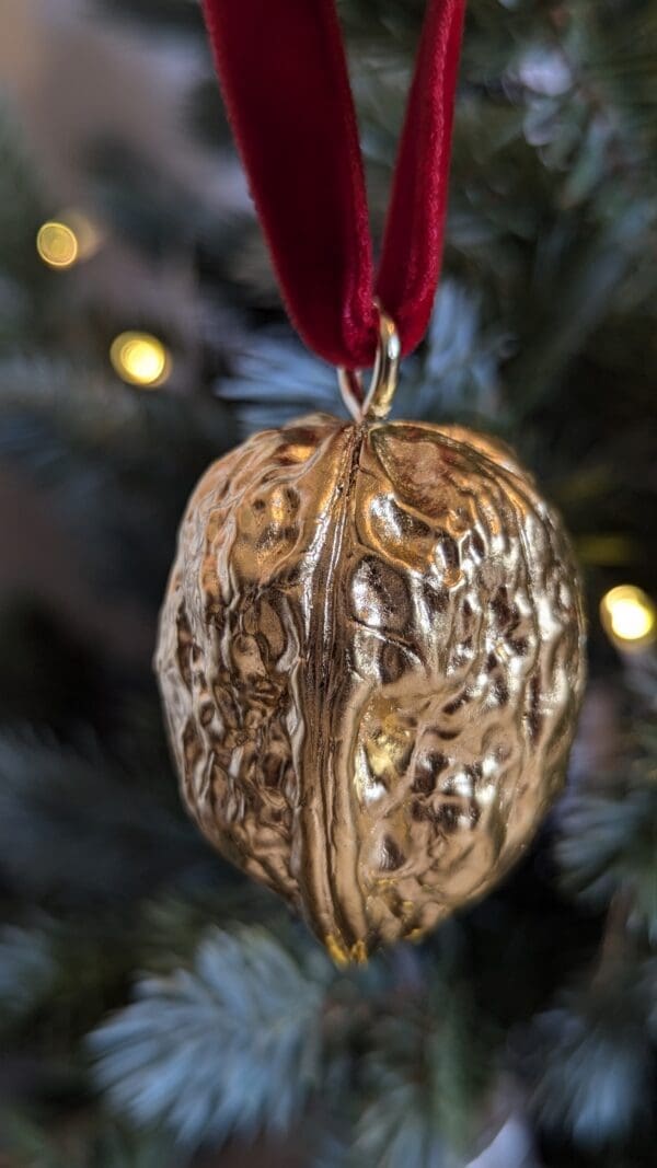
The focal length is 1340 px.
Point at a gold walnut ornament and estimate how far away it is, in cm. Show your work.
Position in the image: (372, 665)
Edge pixels: (362, 959), (381, 319)
Apparent span = sqrt((381 - 362)^2 + (959 - 319)^2) = 640 px
True span: about 5.0 cm
Distance = focal length * true span / apparent span = 1340 * 5.0 / 640 = 10.5 cm
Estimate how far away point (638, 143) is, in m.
0.123
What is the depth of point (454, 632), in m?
0.102
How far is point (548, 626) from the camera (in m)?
0.105
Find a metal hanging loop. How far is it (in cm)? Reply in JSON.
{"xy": [379, 377], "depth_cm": 10.9}
